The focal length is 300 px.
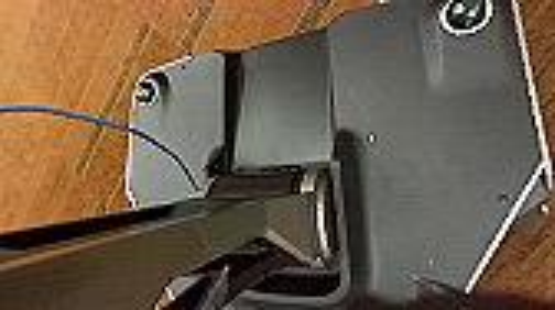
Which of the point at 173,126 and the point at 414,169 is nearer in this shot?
the point at 414,169

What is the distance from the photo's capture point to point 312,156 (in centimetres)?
44.4

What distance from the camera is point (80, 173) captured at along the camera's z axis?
1.069 metres

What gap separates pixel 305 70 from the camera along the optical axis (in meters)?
0.456

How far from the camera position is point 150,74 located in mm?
582

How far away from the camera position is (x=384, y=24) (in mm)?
399

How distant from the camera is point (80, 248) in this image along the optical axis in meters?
0.130

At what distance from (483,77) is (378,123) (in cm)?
12.9

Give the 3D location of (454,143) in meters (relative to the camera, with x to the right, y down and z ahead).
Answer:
(0.216, -0.014, 0.362)

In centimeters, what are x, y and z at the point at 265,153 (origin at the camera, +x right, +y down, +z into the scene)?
(-1.8, -0.3, 49.8)

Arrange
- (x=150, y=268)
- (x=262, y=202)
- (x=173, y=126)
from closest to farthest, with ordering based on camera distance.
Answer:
(x=150, y=268), (x=262, y=202), (x=173, y=126)

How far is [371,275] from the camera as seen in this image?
0.378 metres

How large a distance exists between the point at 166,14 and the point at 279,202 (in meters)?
0.865

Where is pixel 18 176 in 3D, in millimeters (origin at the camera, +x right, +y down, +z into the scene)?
(-1050, 88, 1210)

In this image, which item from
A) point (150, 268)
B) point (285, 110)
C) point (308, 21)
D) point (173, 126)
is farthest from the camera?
point (308, 21)

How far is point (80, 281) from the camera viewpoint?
12.7 centimetres

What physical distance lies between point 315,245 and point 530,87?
0.973 ft

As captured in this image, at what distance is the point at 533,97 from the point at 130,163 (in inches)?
24.96

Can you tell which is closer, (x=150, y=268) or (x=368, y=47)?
(x=150, y=268)

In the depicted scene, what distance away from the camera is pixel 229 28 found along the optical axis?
32.54 inches

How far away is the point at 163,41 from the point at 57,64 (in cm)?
50.1

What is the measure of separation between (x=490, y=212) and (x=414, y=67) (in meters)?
0.195

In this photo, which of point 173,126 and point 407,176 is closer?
point 407,176
